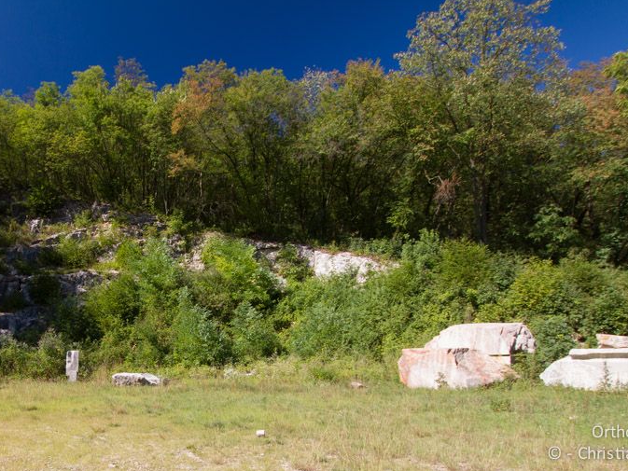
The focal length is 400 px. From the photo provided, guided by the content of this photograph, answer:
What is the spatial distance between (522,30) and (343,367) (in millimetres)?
16203

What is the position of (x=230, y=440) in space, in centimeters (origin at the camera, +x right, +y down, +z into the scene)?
(-130, 324, 643)

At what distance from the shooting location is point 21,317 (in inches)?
667

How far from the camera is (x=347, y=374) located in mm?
11785

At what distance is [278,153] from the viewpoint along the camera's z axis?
23.3m

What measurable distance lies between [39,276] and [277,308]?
409 inches

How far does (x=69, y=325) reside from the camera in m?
16.3

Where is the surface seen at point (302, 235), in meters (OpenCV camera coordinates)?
(-0.62, 0.00, 23.48)

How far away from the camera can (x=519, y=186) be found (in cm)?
2168

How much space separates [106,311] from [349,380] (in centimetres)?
1093

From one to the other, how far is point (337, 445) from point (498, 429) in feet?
9.12

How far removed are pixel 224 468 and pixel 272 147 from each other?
63.7ft

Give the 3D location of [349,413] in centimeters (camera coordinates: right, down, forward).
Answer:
(71, 351, 790)

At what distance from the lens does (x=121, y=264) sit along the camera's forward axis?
65.7ft

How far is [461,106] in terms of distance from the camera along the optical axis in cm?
1804

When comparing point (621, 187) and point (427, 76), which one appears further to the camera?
point (427, 76)

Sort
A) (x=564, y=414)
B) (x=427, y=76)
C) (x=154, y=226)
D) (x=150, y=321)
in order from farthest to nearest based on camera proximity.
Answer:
(x=154, y=226) > (x=427, y=76) > (x=150, y=321) > (x=564, y=414)

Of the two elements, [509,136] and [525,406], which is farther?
[509,136]

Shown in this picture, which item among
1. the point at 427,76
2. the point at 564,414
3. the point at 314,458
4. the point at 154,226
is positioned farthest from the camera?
the point at 154,226

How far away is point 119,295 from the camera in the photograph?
17389mm

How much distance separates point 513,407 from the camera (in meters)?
7.77

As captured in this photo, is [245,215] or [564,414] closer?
[564,414]

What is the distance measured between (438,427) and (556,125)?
56.2ft
